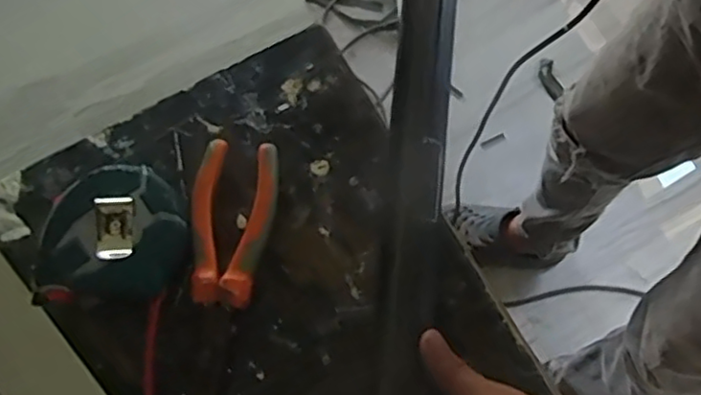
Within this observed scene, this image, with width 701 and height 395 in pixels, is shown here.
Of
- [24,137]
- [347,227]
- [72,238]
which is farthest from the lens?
[24,137]

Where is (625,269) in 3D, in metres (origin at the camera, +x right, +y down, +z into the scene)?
(0.515, 0.135, 1.215)

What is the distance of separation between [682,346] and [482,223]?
52.7cm

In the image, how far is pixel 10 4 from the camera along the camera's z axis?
4.451ft

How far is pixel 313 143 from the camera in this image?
17.40 inches

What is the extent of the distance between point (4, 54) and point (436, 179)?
121.7cm

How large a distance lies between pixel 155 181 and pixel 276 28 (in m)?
1.014

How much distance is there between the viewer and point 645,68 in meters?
0.598

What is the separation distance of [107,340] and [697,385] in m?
0.559

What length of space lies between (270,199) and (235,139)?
6.0 cm

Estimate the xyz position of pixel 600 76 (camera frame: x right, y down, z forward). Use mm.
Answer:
(254, -123, 658)

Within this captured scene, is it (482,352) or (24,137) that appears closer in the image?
(482,352)

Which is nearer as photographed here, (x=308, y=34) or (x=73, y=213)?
(x=73, y=213)

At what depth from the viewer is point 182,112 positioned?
448 millimetres

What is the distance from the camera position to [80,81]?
4.352 feet

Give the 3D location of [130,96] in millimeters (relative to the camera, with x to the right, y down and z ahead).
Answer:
(-449, -206, 1327)

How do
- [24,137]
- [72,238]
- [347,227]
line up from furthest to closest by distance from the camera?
[24,137], [347,227], [72,238]

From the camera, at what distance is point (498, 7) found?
134.9 cm

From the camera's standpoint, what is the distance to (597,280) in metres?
1.203

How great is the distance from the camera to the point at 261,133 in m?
0.445

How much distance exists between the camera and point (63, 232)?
1.265 feet

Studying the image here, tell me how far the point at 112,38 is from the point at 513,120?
0.845 m

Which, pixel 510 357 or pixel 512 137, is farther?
pixel 512 137
